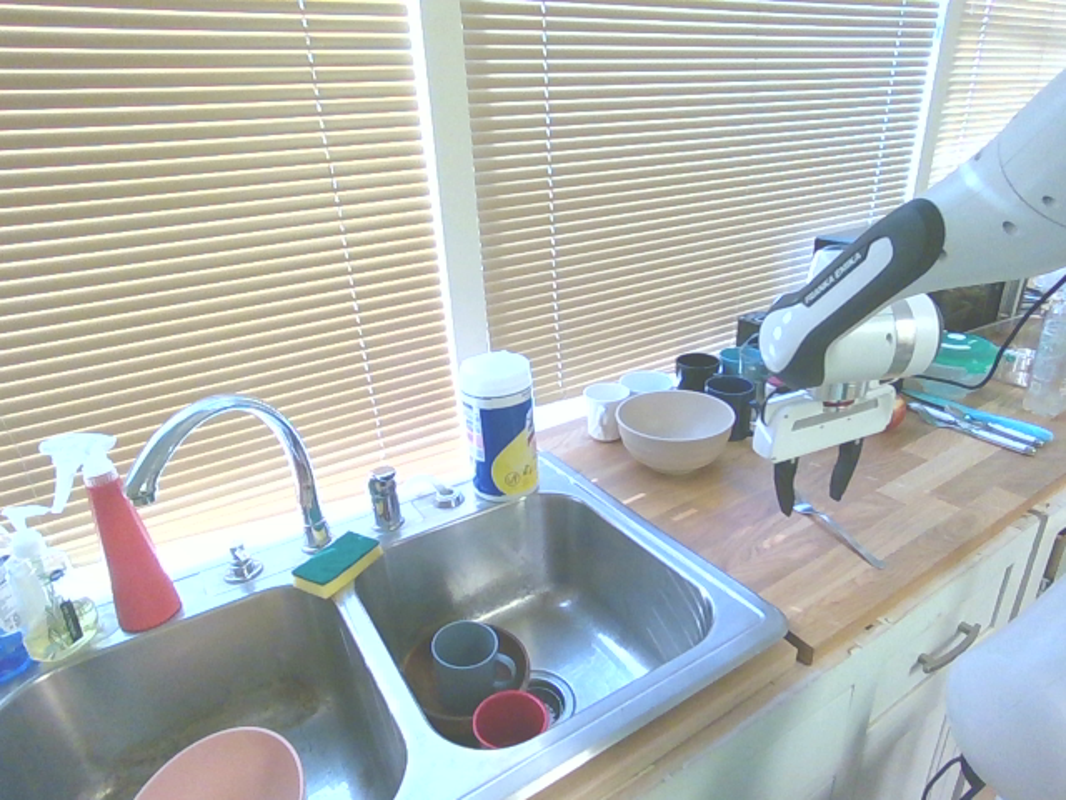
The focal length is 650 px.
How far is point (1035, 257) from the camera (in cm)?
46.3
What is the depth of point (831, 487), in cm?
89.4
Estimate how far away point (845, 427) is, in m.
0.822
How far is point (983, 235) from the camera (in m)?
0.469
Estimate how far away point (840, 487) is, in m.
0.879
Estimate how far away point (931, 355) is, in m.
0.652
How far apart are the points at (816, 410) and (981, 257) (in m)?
0.336
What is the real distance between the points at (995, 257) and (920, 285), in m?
0.054
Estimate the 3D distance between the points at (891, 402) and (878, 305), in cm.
33.3
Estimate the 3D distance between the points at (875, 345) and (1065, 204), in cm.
23.3
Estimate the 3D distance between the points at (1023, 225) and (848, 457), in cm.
45.9
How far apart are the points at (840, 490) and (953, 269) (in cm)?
45.6
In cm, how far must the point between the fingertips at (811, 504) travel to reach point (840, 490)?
4.2
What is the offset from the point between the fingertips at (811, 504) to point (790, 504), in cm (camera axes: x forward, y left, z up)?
-3.3, 4.2, 0.5
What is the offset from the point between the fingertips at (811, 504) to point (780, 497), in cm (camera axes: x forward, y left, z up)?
-2.2, 5.1, 1.2
